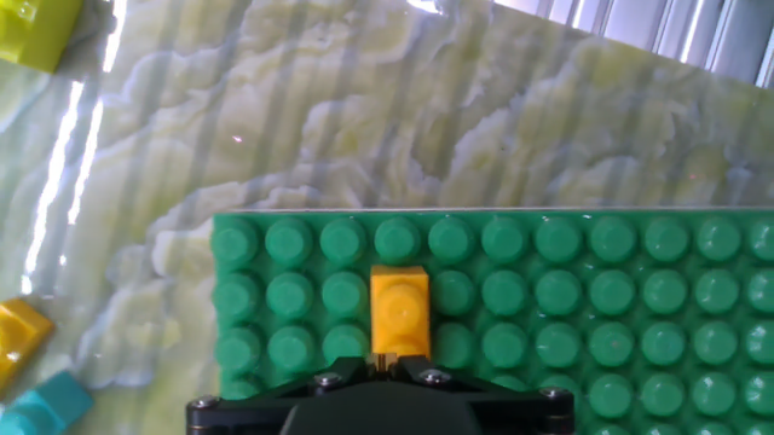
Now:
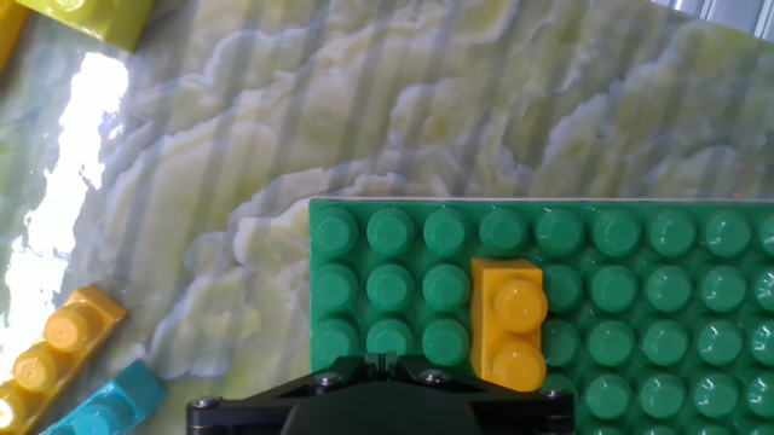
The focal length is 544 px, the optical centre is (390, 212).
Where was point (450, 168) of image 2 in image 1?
[361, 180]
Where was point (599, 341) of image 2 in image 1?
[491, 343]
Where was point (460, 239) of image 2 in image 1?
[354, 248]
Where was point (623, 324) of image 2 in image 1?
[516, 327]
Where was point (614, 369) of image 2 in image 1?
[512, 371]
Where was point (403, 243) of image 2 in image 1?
[299, 252]
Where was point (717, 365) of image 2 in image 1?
[610, 366]
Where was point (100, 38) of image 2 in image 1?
[15, 60]
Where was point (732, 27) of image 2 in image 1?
[628, 43]
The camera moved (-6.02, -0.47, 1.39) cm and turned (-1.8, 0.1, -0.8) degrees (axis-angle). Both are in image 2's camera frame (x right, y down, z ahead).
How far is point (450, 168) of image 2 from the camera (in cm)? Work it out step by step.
Same point in image 1: (361, 180)
Lens distortion: small
Without the rotation = (361, 180) rotated by (1.8, -0.1, 0.8) degrees = (361, 162)
Shift in x = 361 - 450 = -89 px
Pixels from centre = 361 - 390 = -29 px
Depth = (focal length · move right - pixels from centre · move ahead) / shift = (544 · (-6.02) - (-29) · 1.39) / (-89) = (-3274.88 - (-40.31)) / (-89) = -3234.57 / (-89) = 36.3 cm
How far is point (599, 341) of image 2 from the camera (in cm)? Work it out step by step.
Same point in image 1: (491, 343)
Lens distortion: small
Without the rotation = (491, 343) rotated by (1.8, -0.1, 0.8) degrees = (488, 326)
Shift in x = 488 - 599 = -111 px
Pixels from centre = 488 - 390 = 98 px
Depth = (focal length · move right - pixels from centre · move ahead) / shift = (544 · (-6.02) - 98 · 1.39) / (-111) = (-3274.88 - 136.22) / (-111) = -3411.1 / (-111) = 30.7 cm
